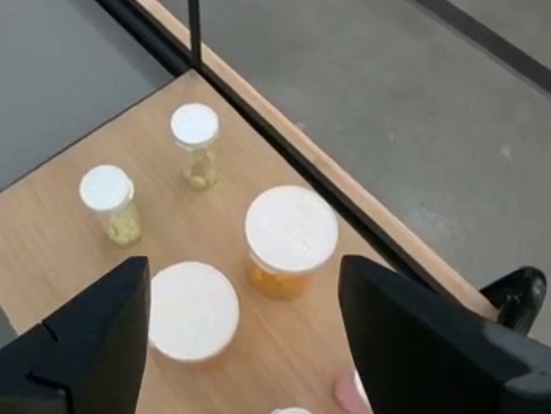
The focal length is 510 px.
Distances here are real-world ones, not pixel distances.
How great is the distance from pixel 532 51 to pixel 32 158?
1.553m

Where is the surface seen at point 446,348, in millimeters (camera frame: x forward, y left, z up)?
(72, -22, -19)

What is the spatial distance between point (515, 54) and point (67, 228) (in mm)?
1547

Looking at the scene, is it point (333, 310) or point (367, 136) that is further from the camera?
point (367, 136)

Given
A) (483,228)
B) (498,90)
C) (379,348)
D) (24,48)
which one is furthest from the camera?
(498,90)

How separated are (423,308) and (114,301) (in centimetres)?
4.8

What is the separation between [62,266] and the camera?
11.72 inches

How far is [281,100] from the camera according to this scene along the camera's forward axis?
142.0 centimetres

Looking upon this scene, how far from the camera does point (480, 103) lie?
4.801 feet

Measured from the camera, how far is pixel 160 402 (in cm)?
27.3

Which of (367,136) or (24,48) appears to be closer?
(24,48)

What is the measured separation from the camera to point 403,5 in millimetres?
1605

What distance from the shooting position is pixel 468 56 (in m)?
1.533

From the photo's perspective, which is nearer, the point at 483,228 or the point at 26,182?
the point at 26,182

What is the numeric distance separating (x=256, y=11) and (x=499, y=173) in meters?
0.821

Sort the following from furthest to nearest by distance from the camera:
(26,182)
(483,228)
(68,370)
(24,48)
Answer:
(483,228) → (24,48) → (26,182) → (68,370)

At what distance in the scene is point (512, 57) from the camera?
1.544 metres

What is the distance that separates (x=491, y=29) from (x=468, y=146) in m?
0.430

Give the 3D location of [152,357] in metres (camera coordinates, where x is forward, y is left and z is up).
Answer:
(0.282, 0.069, -0.084)

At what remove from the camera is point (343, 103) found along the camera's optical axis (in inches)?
56.31

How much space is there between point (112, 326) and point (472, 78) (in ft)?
5.182

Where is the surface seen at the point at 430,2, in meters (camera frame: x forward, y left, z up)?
(1.618, -0.465, 0.623)

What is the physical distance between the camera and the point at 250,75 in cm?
144.8
